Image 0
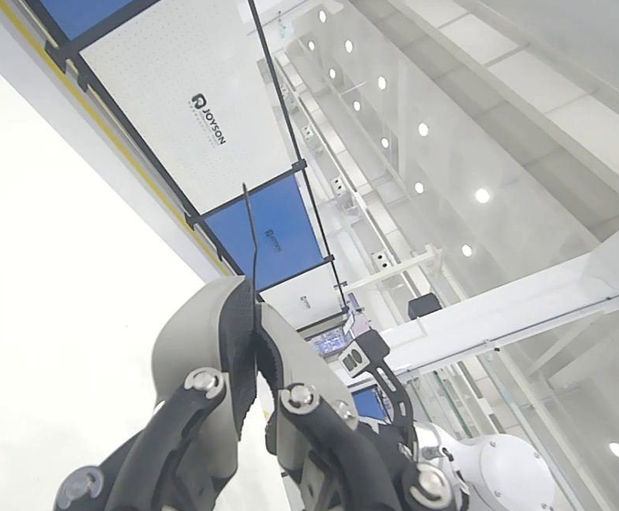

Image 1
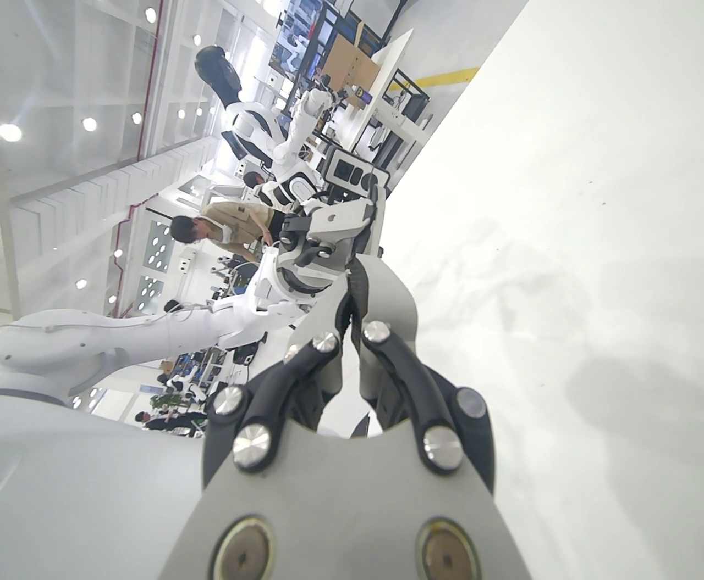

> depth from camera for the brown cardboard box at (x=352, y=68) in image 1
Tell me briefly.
Around 1.36 m.
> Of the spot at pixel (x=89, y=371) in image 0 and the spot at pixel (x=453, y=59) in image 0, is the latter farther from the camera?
Yes.
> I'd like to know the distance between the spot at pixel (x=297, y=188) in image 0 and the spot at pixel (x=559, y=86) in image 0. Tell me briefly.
About 3.78 m.
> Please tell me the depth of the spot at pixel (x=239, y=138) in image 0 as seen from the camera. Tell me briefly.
Roughly 2.49 m from the viewpoint.
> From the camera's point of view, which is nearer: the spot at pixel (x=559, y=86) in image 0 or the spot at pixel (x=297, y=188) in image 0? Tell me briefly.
Looks like the spot at pixel (x=297, y=188) in image 0.
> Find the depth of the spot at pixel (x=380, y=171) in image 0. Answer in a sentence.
That's 7.69 m.
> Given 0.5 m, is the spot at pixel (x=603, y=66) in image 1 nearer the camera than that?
Yes.
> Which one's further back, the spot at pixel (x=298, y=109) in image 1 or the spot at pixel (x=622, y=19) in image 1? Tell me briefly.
The spot at pixel (x=298, y=109) in image 1, by depth.
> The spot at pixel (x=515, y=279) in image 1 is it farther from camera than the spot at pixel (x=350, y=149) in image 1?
No.
